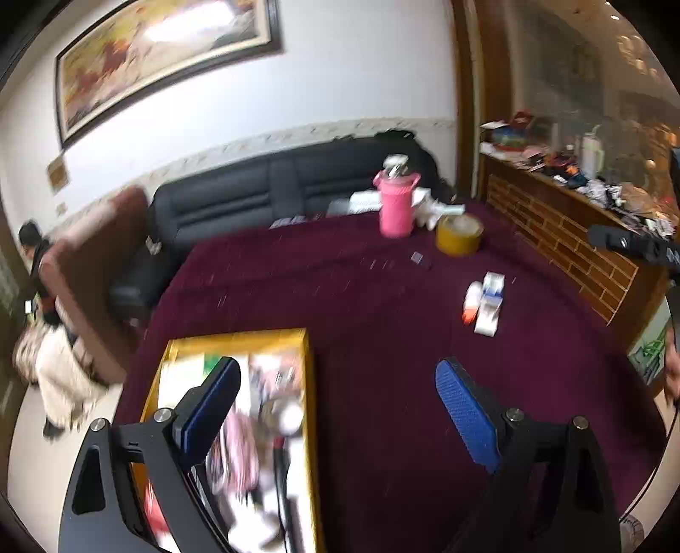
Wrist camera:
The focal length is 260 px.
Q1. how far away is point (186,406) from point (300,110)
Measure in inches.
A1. about 69.9 inches

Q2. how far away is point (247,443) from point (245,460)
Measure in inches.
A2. about 0.7 inches

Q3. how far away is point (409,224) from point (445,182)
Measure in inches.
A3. about 48.3 inches

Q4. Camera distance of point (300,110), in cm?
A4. about 139.7 centimetres

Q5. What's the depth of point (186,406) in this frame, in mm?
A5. about 73 millimetres

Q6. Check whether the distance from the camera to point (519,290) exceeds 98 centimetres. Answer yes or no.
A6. no

